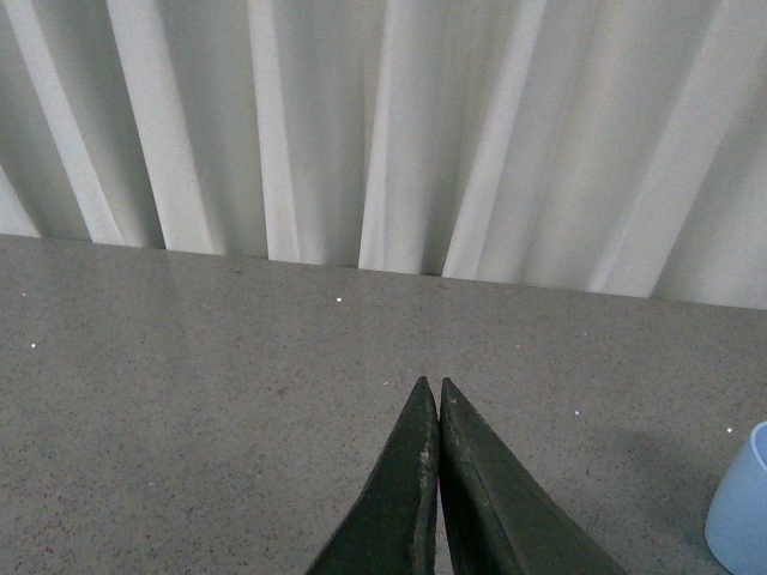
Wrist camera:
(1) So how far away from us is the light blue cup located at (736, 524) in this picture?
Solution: 12.8 inches
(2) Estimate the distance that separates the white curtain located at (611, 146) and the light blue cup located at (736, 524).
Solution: 15.2 inches
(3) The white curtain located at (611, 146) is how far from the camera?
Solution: 21.1 inches
